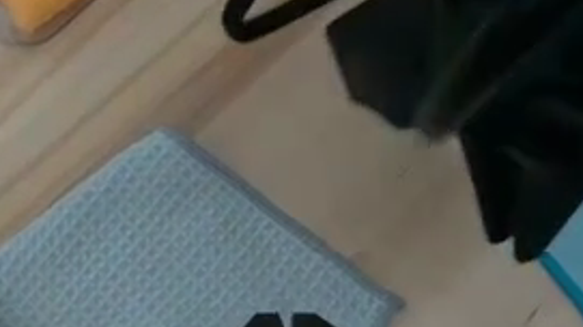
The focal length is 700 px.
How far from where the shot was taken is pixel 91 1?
41.8 centimetres

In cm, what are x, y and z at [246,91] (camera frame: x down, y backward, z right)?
(-4.1, -40.5, -2.7)

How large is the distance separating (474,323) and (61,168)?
24.2cm

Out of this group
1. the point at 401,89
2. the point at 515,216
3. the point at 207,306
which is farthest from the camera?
the point at 207,306

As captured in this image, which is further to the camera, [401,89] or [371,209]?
[371,209]

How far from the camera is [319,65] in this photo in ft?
1.349

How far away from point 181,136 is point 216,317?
10.3 cm

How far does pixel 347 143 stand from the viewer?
398 mm

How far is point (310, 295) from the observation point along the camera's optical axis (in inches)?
14.55

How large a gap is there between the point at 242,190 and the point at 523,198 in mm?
152

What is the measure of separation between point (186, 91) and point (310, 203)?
97 mm

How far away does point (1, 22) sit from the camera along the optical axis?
413 mm

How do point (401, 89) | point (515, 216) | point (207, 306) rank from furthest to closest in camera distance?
point (207, 306)
point (515, 216)
point (401, 89)

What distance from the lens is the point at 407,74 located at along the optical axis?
0.234 metres

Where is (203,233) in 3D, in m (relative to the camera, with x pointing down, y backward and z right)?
(0.038, -0.377, -0.049)

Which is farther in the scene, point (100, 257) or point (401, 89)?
point (100, 257)

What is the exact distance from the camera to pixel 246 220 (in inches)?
14.96

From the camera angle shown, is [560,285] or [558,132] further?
[560,285]

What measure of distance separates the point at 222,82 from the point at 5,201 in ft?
0.462

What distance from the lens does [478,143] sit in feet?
0.970

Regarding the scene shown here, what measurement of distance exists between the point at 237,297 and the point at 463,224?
0.129 m

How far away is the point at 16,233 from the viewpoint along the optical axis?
0.374 m

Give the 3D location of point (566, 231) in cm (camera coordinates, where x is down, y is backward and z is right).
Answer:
(3.7, -38.6, 14.7)
